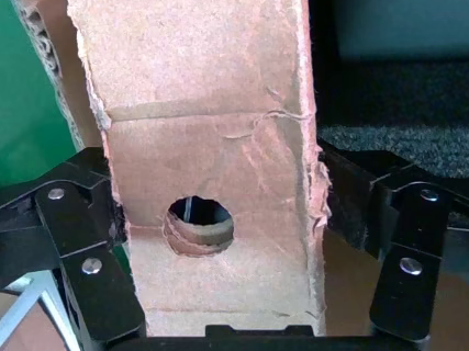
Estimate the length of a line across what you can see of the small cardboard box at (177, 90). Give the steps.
Actual span ≈ 5.6 cm
Edges: (90, 99), (312, 77)
Apparent span = √((312 − 90)² + (99 − 77)²) = 223 px
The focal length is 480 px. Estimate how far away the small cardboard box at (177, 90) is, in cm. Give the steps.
Distance = focal length × actual span / apparent span = 480 × 5.6 / 223 = 12.1 cm
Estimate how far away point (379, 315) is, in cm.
8.2
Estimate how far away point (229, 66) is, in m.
0.11
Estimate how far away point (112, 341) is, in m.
0.08
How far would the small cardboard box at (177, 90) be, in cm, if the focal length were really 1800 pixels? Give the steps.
Distance = focal length × actual span / apparent span = 1800 × 5.6 / 223 = 45.2 cm
